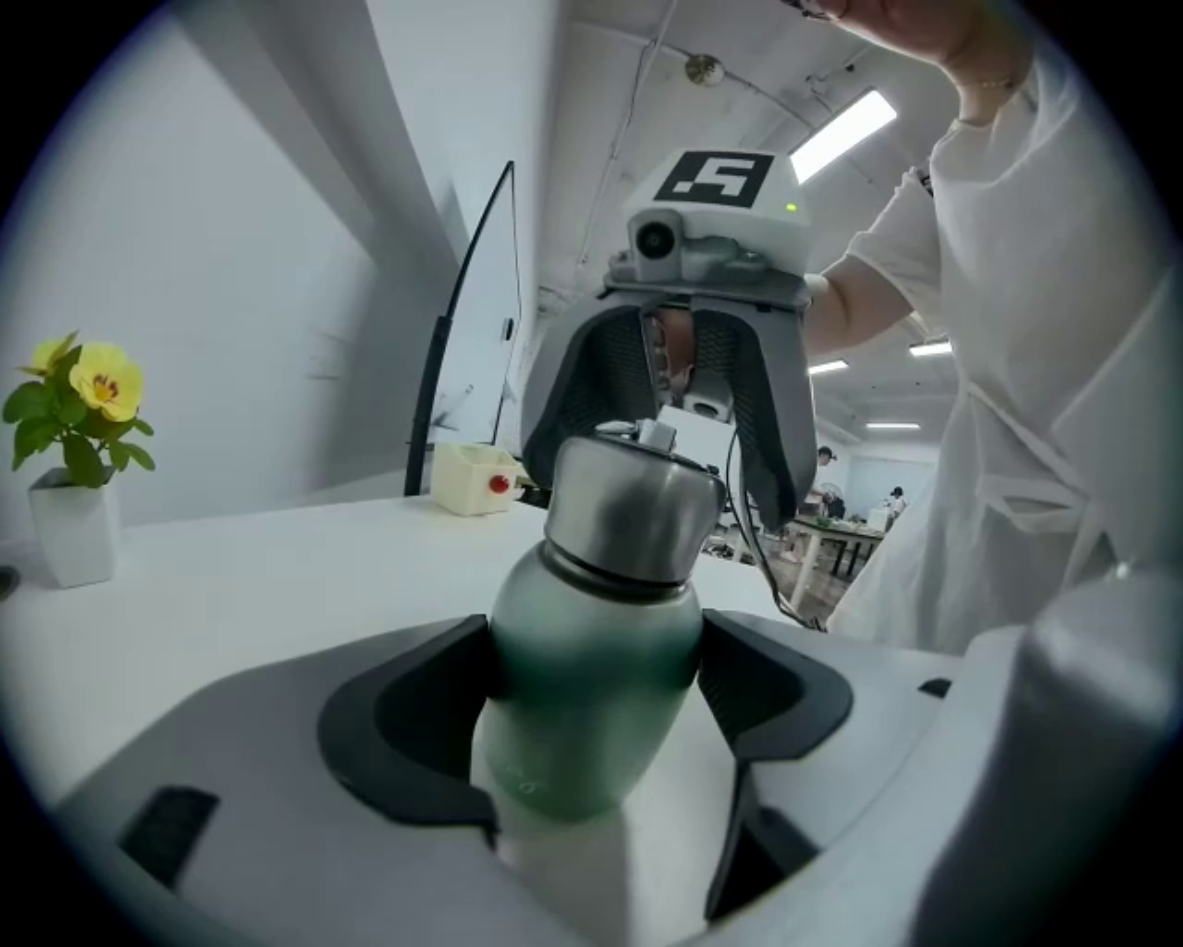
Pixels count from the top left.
Prompt: need width of the silver lid
I need it in mm.
Response: 50

Prompt: Tell me the distance from the viewpoint to the green bottle. I need it in mm.
Response: 71

Prompt: At what distance from the camera does the silver lid appear (mm)?
Response: 77

